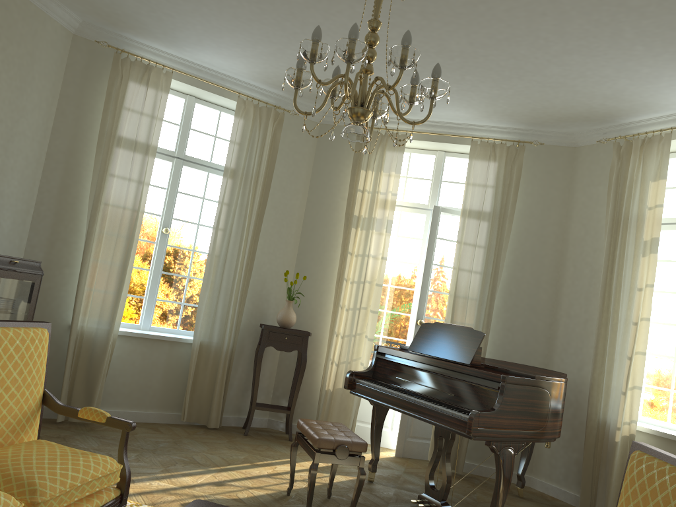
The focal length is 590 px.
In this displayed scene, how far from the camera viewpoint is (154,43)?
18.3ft

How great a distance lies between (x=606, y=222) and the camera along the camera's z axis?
5.47 metres

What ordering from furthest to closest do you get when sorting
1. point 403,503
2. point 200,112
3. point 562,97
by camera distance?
1. point 200,112
2. point 562,97
3. point 403,503

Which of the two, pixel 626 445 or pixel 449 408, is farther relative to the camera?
pixel 626 445

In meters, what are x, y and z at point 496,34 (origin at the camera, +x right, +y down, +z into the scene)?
(1.17, -1.63, 4.35)

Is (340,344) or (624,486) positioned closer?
(624,486)

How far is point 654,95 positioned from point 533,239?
5.89 feet

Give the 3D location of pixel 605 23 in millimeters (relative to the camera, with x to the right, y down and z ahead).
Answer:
(1807, -1557, 3962)

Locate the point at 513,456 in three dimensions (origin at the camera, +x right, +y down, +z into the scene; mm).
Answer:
(1168, 1353, 3903)

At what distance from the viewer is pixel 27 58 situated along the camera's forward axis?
4.93 metres

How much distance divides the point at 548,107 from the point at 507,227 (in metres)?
1.24

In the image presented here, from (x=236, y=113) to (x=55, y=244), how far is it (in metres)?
2.17

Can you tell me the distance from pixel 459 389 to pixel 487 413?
1.49 ft

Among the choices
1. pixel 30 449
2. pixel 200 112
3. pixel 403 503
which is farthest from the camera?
pixel 200 112

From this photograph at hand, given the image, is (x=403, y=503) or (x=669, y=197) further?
(x=669, y=197)

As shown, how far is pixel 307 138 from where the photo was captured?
22.0 feet

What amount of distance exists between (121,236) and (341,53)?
3.81 m

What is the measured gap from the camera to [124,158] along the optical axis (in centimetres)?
549

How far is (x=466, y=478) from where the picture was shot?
18.7 ft

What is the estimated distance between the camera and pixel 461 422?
3840mm

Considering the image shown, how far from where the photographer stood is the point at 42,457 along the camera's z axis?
2433 millimetres

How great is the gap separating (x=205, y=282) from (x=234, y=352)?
31.4 inches

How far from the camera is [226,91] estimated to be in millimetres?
6183
